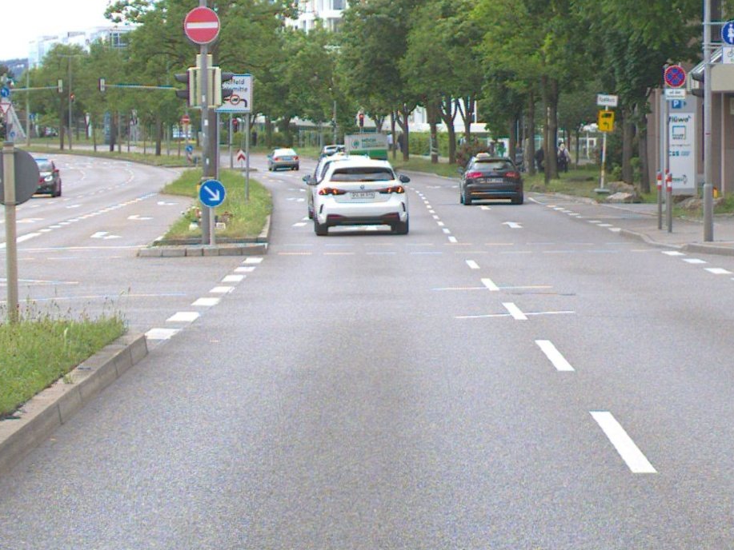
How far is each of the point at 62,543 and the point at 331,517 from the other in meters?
1.31

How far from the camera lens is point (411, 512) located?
11681 millimetres

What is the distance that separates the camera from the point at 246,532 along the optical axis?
11192mm

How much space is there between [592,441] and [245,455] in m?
1.99

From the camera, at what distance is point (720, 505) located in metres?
12.0

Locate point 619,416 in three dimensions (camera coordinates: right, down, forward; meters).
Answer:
(1.48, 0.82, 16.03)

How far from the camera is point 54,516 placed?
37.9 feet

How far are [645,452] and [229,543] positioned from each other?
12.6 feet

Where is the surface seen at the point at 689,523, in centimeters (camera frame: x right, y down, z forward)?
(134, 103, 1142)

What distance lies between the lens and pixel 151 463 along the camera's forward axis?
44.0 ft

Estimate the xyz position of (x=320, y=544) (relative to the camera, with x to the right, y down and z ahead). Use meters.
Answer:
(-0.18, 1.05, 10.81)

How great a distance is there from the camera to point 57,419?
1403 cm

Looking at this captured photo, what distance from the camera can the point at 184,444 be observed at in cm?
1422

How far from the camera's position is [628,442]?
14.6 metres

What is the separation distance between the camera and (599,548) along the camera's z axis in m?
10.8
